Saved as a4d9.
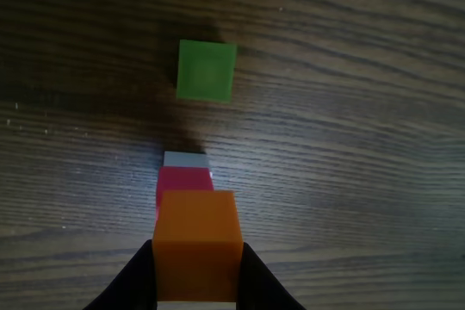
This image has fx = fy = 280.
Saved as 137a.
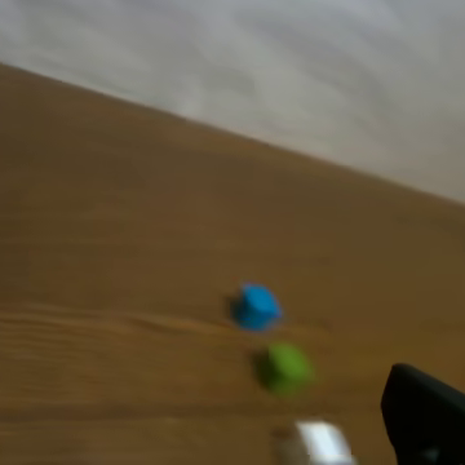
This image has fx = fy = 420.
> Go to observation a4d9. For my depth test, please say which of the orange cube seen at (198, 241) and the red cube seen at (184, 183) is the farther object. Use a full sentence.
Between the orange cube seen at (198, 241) and the red cube seen at (184, 183), the more distant from the lens is the red cube.
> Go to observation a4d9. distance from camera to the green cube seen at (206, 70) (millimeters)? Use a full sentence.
In camera coordinates, the green cube seen at (206, 70) has a depth of 129 mm.
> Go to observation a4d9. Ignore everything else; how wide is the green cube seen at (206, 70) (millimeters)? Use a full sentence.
The width of the green cube seen at (206, 70) is 25 mm.
